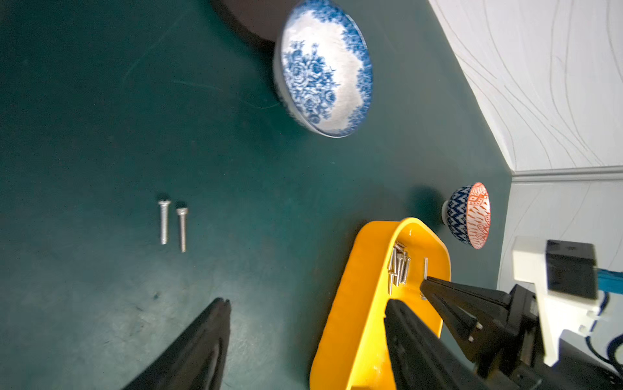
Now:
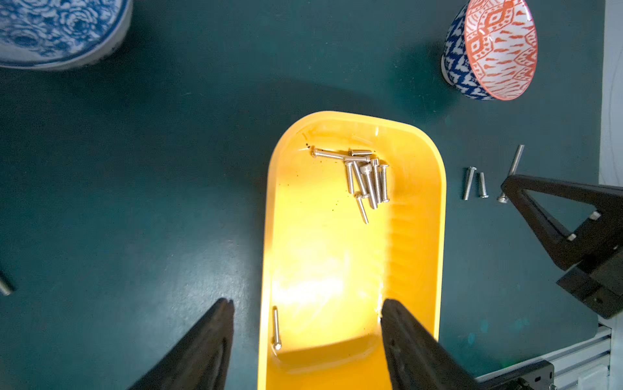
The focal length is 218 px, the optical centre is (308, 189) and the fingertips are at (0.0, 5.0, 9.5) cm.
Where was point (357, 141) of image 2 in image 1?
[404, 238]
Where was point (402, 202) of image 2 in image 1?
[413, 288]
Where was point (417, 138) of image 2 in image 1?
[443, 251]
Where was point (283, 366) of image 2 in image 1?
out of view
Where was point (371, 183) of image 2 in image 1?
[399, 267]
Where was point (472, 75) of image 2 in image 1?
[465, 227]
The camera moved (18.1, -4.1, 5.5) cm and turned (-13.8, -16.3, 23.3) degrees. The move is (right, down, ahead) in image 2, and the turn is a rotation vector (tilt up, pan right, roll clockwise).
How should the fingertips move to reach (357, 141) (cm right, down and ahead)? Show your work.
In image 1: (404, 238)
Lens distortion: small
With the camera's turn undone = (404, 238) rotated by (13.8, 16.3, -23.3) degrees = (493, 126)
Shift in x = 493 − 357 = 136 px
Pixels from centre = 493 − 308 = 185 px
Depth = (focal length × move right − pixels from centre × move ahead) / shift = (218 × 18.1 − 185 × 5.5) / 136 = (3945.8 − 1017.5) / 136 = 2928.3 / 136 = 21.5 cm
Right of the camera ≈ 4.8 cm
Down from the camera ≈ -4.4 cm
Offset = (right, down, depth) − fingertips = (4.8, -4.4, 21.5) − (0.0, 5.0, 9.5) = (4.8, -9.4, 12.0) cm
Between the fingers? no
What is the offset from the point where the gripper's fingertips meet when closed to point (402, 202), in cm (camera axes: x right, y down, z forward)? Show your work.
In image 1: (413, 288)
Lens distortion: small
With the camera's turn undone = (413, 288) rotated by (13.8, 16.3, -23.3) degrees = (521, 176)
Shift in x = 521 − 402 = 119 px
Pixels from centre = 521 − 308 = 213 px
Depth = (focal length × move right − pixels from centre × move ahead) / shift = (218 × 18.1 − 213 × 5.5) / 119 = (3945.8 − 1171.5) / 119 = 2774.3 / 119 = 23.3 cm
Right of the camera = (x − centre x) × depth / focal length = (402 − 308) × 23.3 / 218 = 10.0 cm
Down from the camera = (y − centre y) × depth / focal length = (202 − 189) × 23.3 / 218 = 1.4 cm
Offset = (right, down, depth) − fingertips = (10.0, 1.4, 23.3) − (0.0, 5.0, 9.5) = (10.0, -3.6, 13.8) cm
Between the fingers? no
